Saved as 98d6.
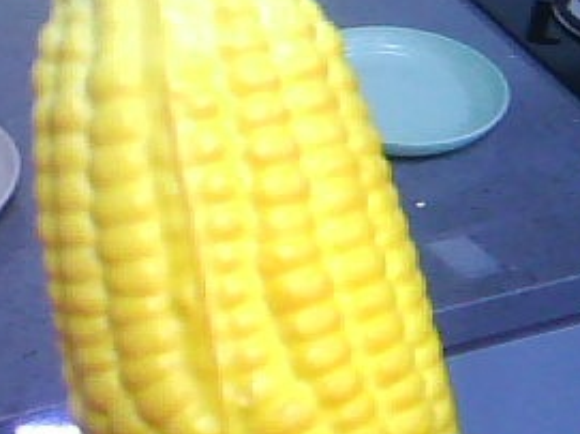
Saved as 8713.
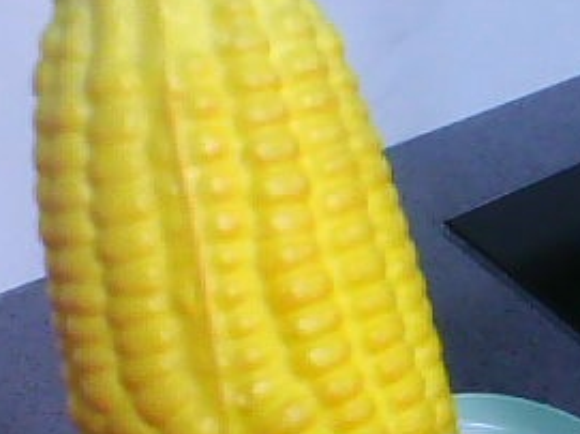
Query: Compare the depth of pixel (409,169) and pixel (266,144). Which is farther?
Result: pixel (409,169)
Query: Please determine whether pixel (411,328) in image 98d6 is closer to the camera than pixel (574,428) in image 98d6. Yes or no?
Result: yes
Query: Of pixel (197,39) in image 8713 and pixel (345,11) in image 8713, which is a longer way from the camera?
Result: pixel (345,11) in image 8713
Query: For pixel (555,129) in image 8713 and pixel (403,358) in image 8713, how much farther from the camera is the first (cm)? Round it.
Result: around 75 centimetres
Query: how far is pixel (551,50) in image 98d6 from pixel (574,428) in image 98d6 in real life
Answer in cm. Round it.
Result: around 37 centimetres
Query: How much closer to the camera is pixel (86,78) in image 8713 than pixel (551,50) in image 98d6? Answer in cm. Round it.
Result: 92 centimetres
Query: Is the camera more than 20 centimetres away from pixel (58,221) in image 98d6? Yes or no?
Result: no
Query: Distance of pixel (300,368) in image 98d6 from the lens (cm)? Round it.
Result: around 11 centimetres
